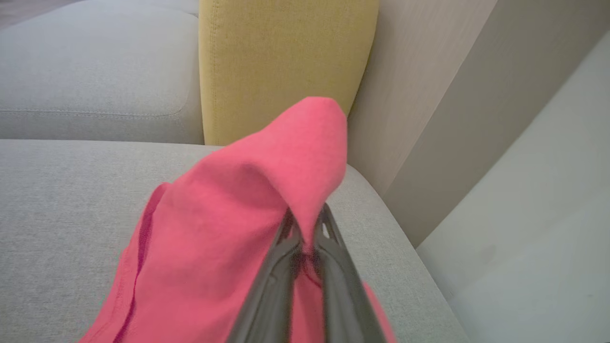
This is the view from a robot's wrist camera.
whether the point at [80, 202] is farther from the viewer than the point at [304, 32]
No

How much is the distance from the point at [500, 26] to the point at [304, 32]? Roughly is fine.
approx 261 millimeters

Straight-line distance, the point at [424, 228] to the point at [512, 263]? Roughly is fine.
roughly 182 millimeters

What's the depth of the point at [64, 193] in this frame? Roughly is fine.
The point at [64, 193] sits about 233 millimeters away.

If you measured straight from the point at [80, 202] to the point at [154, 176] with a ruler, what would you get? Roughly is fine.
They're about 75 millimeters apart.

How far into the scene is the point at [512, 263], counting from the camera? Roughly is fine.
It's 442 millimeters away.

